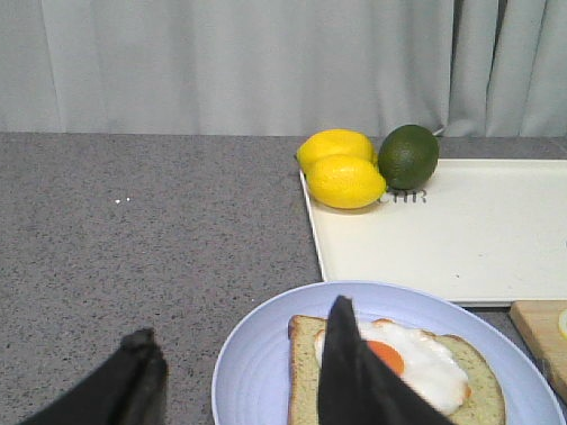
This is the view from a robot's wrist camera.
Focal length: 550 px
1. Is the lime at (408,155) over 2.9 cm across?
[A] No [B] Yes
B
2. Which is it in the photo: is the sandwich at (426,365) to the left or to the right of the pale blue plate at (252,417)?
[A] left [B] right
B
3. Is the lime at (408,155) to the right of the pale blue plate at (252,417) or to the left of it, in the image?
[A] left [B] right
B
4. I need the tray at (455,236) at the pale blue plate at (252,417). Do I move it left or right in the picture?
[A] left [B] right
A
5. When the lime at (408,155) is moved over to the pale blue plate at (252,417), does it end up farther from the camera or closer to it?
[A] closer [B] farther
A
6. Toward the sandwich at (426,365): does the tray at (455,236) go closer to the camera or farther from the camera?
[A] closer [B] farther
A
